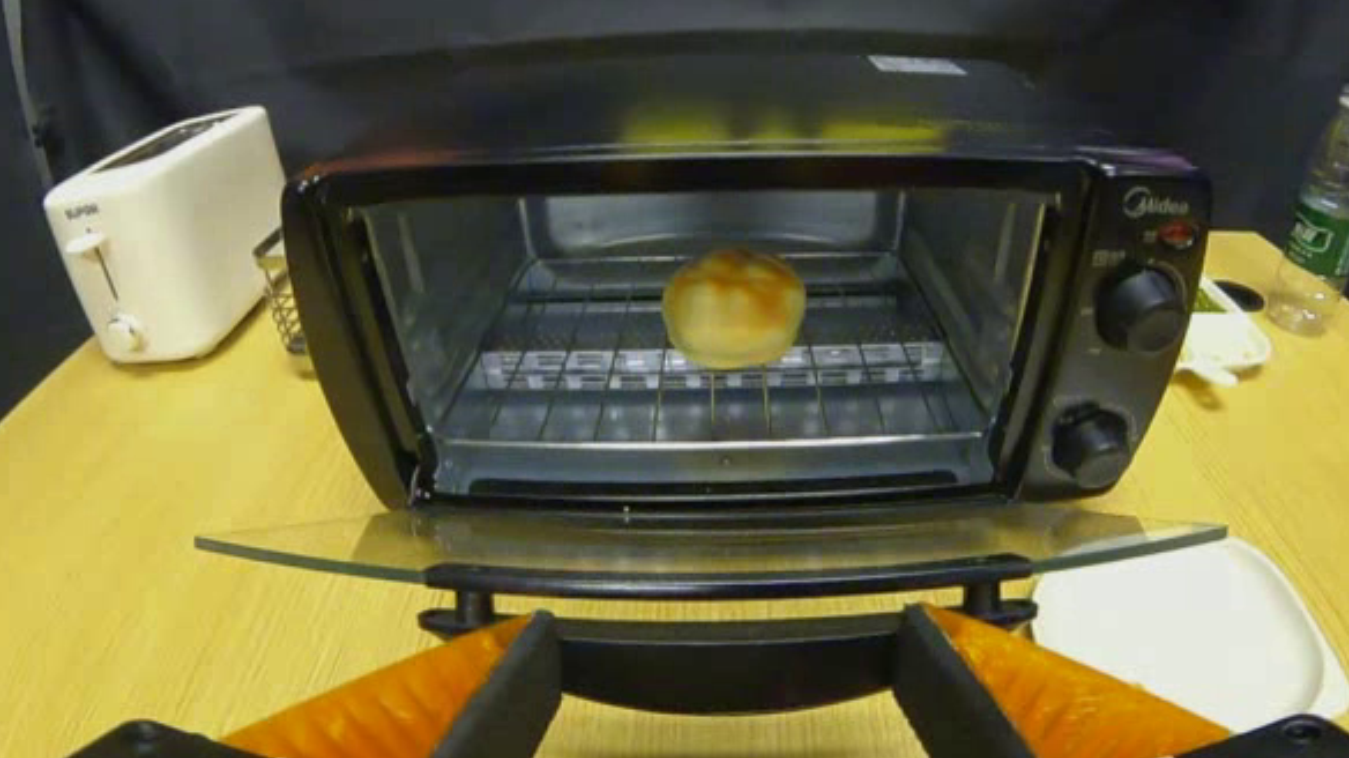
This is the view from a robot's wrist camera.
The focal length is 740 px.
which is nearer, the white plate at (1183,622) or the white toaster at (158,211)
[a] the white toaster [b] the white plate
[b]
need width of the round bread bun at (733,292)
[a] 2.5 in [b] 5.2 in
[a]
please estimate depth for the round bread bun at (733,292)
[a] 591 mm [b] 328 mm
[b]
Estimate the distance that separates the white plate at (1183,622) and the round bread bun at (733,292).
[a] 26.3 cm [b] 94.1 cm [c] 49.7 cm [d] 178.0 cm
[a]
